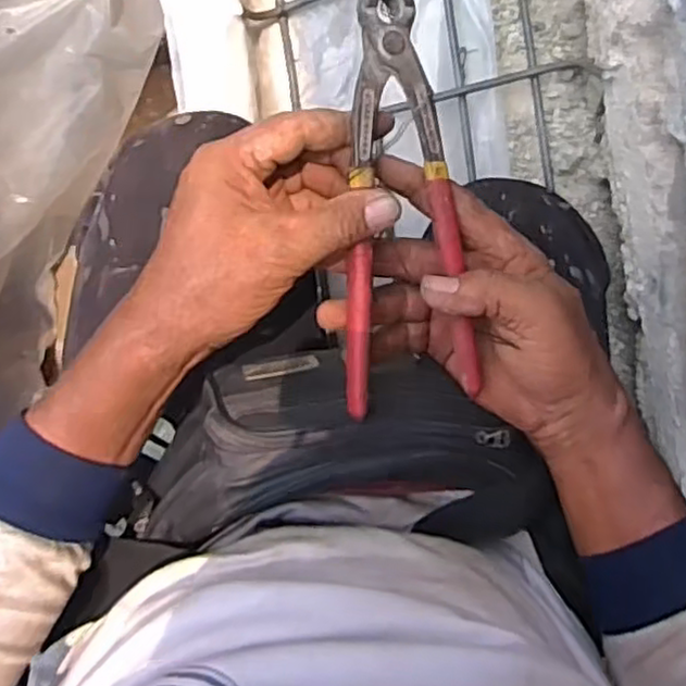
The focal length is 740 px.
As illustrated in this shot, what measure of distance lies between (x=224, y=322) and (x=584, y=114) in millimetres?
507

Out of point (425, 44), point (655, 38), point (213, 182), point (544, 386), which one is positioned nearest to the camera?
point (213, 182)

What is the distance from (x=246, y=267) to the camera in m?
0.35

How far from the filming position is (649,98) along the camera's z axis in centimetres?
56.6

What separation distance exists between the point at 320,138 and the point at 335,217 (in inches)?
1.88

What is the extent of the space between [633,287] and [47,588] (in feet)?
1.69

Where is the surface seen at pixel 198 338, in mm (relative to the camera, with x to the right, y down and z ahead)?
(-68, -5, 363)

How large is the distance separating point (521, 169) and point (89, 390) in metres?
0.52

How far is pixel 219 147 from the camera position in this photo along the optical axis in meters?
0.36

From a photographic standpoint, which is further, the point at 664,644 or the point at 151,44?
the point at 151,44

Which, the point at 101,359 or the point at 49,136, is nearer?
the point at 101,359

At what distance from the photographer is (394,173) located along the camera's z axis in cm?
39.5

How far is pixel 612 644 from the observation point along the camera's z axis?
17.03 inches

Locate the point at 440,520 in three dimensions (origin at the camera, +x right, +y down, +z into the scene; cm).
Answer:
(5.9, 10.0, 45.1)

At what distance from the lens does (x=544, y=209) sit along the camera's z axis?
0.64 metres

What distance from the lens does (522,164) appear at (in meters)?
0.74

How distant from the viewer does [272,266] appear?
353mm

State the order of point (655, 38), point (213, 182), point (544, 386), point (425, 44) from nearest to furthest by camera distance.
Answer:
1. point (213, 182)
2. point (544, 386)
3. point (655, 38)
4. point (425, 44)

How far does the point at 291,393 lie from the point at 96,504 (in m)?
0.13

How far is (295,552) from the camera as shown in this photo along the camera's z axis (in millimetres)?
392

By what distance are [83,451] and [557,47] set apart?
1.954ft

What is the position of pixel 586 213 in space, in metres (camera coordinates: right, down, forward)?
(0.252, -0.136, 0.733)

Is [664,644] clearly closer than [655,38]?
Yes
